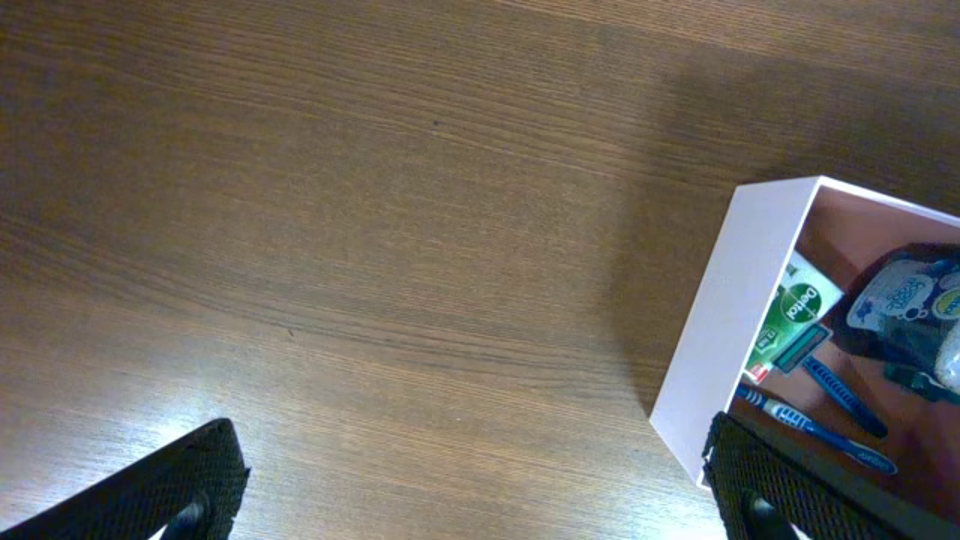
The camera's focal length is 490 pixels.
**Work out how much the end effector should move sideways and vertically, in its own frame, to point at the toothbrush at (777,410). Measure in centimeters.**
Move 22.3cm right and 18.2cm down.

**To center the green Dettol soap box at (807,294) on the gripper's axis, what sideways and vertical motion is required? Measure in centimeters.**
Move the gripper 22.3cm right and 8.8cm down.

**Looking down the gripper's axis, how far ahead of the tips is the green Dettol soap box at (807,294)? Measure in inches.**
8.7in along the approach axis.

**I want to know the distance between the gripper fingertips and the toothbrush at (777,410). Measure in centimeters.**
Looks like 35.7cm.

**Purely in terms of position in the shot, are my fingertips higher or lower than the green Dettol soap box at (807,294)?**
In the shot, the fingertips appear lower than the green Dettol soap box at (807,294).

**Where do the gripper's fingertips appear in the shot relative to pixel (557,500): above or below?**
In the shot, the gripper's fingertips are above pixel (557,500).

